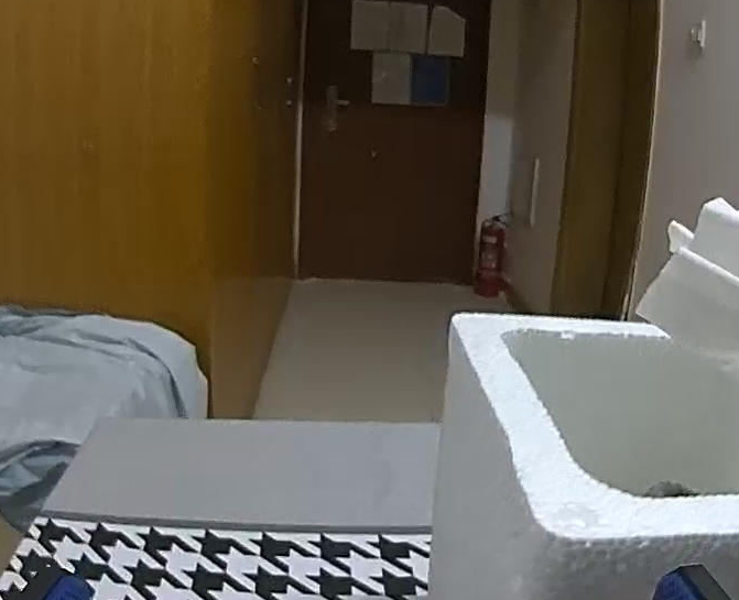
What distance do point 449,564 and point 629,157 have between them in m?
2.380

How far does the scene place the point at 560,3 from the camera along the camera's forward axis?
2.895 m

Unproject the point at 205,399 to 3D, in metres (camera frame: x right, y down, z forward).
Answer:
(-0.348, 0.207, 1.401)

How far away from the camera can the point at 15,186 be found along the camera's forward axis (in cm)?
132.4

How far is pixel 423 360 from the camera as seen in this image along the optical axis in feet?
9.255

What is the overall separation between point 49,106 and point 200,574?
1.231 meters

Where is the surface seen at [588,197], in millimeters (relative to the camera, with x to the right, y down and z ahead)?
(940, -455, 2807)

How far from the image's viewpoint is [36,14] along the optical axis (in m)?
1.222

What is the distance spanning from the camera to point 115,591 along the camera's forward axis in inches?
13.13

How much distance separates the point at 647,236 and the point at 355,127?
83.61 inches

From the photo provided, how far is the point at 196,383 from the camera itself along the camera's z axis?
4.543 ft

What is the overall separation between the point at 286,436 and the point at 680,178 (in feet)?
5.638

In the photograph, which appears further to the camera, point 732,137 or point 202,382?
point 732,137

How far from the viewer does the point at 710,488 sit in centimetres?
30.7

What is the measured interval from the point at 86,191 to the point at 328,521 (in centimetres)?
114.4

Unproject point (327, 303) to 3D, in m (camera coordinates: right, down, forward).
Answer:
(-0.219, 0.017, 3.563)

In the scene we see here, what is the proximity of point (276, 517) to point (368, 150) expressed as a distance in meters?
3.559

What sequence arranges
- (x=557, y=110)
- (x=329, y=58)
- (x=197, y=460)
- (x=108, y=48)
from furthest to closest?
(x=329, y=58), (x=557, y=110), (x=108, y=48), (x=197, y=460)

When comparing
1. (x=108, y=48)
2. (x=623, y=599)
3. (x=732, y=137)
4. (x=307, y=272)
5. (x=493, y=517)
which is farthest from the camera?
(x=307, y=272)

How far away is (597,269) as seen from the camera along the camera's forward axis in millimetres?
2865

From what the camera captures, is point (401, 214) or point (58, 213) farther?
point (401, 214)

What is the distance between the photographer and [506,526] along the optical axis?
17.4 centimetres

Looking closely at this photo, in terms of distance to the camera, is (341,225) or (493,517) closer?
(493,517)
